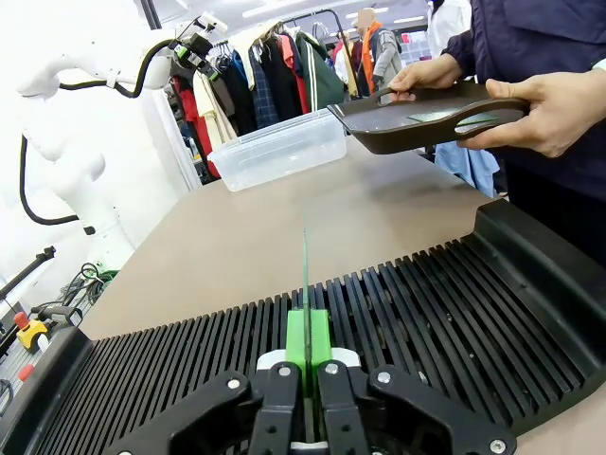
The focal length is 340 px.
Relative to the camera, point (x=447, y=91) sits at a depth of 561 millimeters.
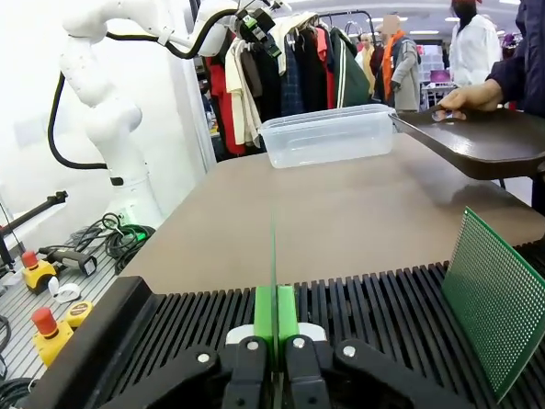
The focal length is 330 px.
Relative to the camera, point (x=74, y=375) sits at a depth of 186 millimeters.
